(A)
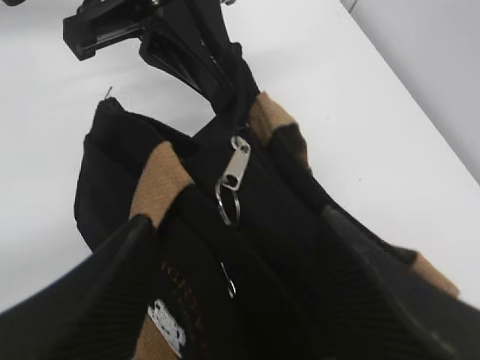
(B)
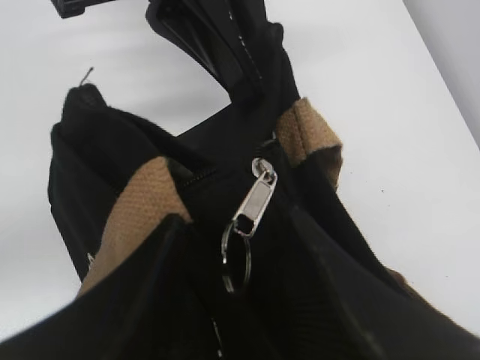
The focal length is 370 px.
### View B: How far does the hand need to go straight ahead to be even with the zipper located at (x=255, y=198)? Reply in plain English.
Moving straight along its axis, the tool tip reaches the level of the zipper located at (x=255, y=198) after 1.7 cm.

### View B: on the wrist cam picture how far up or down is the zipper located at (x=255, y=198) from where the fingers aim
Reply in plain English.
According to the wrist camera, the zipper located at (x=255, y=198) sits relative to the claw's center line at 0.7 cm up.

